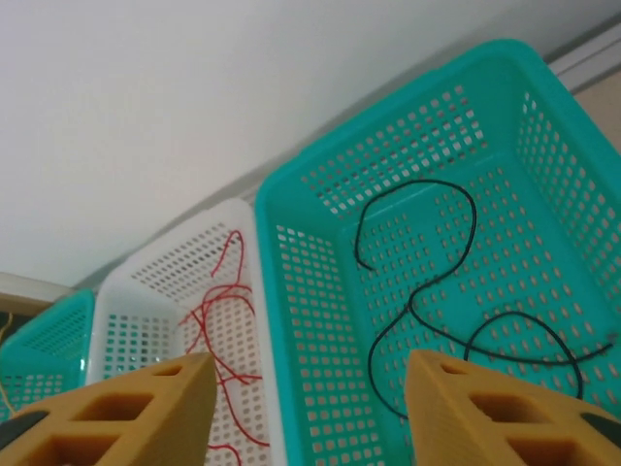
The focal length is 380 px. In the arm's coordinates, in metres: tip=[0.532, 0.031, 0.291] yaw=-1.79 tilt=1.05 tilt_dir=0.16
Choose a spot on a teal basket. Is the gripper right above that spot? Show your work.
Teal basket: at (488, 123)
Spot straight below the gripper: (502, 407)
Error right in the image ≈ 0.044 m (measured in the arm's xy plane; from this camera angle, the point appears left of the landing spot)
Error up in the image ≈ 0.226 m
Image right, in the arm's axes = (cos(yaw), sin(yaw)) = (cos(-1.79), sin(-1.79)) = (-0.217, -0.976)
Image up, in the arm's axes = (-sin(yaw), cos(yaw)) = (0.976, -0.217)
Move = error right × image right + error up × image up = 0.044 × (-0.217, -0.976) + 0.226 × (0.976, -0.217) = (0.211, -0.092) m
Target = tip + move = (0.532, 0.031) + (0.211, -0.092) = (0.743, -0.061) m
Length of the move = √(0.211² + (-0.092)²) = 0.230 m
Lined up (within 0.02 m)? 0.230 ≥ 0.02, so no
